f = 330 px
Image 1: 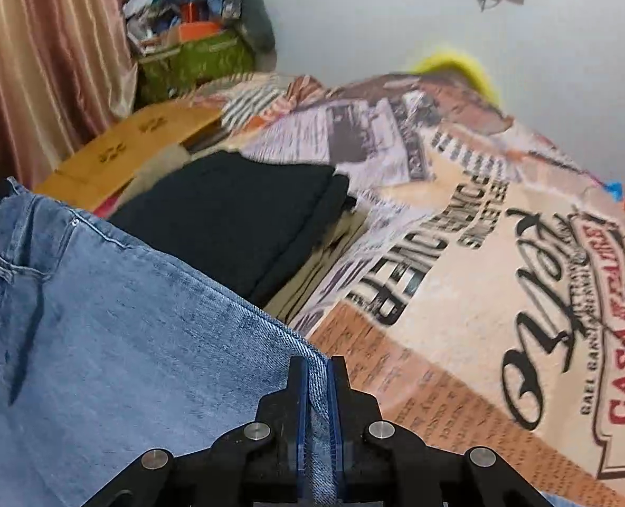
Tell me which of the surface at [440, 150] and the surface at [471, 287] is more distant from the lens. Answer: The surface at [440, 150].
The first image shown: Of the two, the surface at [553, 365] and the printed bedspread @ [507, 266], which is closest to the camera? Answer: The surface at [553, 365].
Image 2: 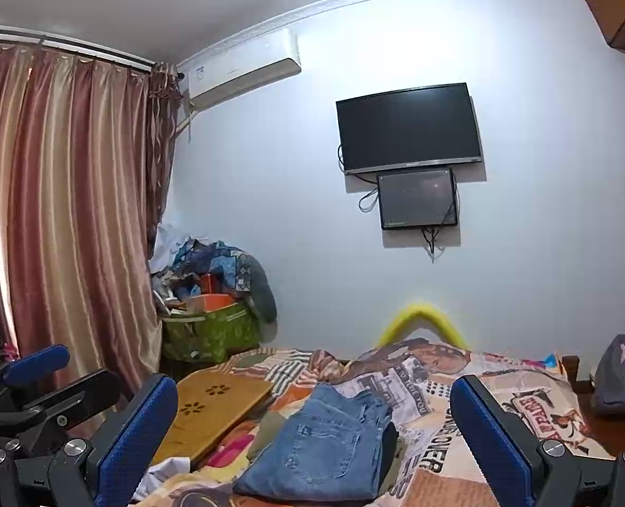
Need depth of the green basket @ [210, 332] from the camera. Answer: 66.4 inches.
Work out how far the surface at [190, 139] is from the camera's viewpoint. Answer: 88.7 inches.
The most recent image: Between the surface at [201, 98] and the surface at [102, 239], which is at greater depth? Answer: The surface at [201, 98].
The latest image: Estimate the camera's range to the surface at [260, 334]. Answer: 82.3 inches.
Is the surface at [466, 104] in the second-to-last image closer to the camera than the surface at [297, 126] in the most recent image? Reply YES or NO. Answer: YES.
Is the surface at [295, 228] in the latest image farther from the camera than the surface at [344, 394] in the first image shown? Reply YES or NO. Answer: YES.
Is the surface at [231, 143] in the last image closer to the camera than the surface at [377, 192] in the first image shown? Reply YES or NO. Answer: NO.
